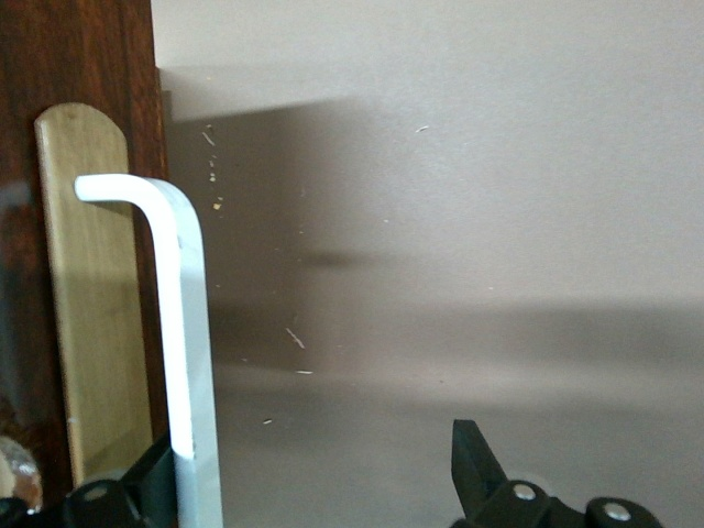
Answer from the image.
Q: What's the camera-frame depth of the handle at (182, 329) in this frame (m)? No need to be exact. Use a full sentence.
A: Measured from the camera, the handle at (182, 329) is 0.12 m away.
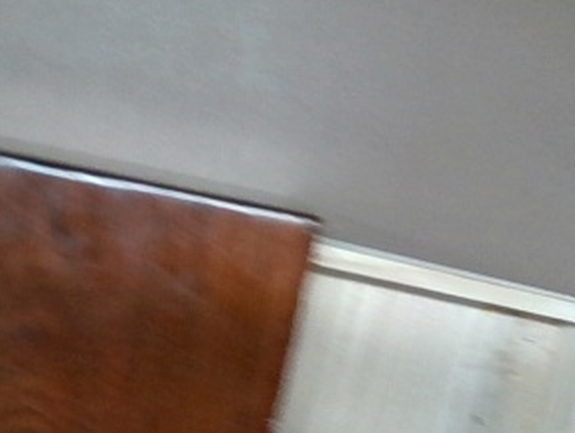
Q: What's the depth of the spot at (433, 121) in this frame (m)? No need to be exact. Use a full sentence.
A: Measured from the camera, the spot at (433, 121) is 0.53 m away.
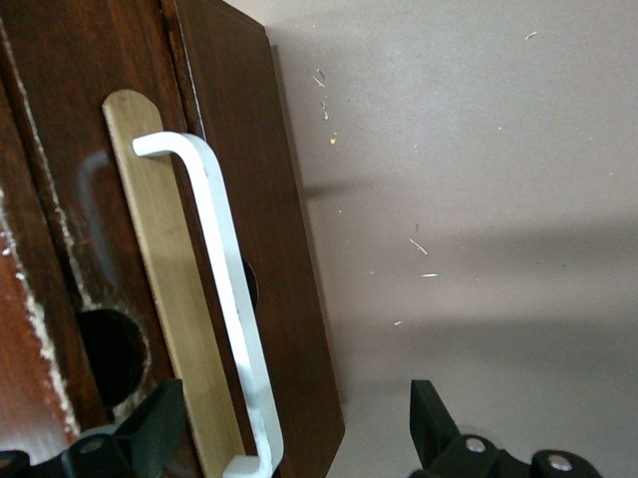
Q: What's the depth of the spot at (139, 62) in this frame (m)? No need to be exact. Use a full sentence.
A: Measured from the camera, the spot at (139, 62) is 0.17 m away.
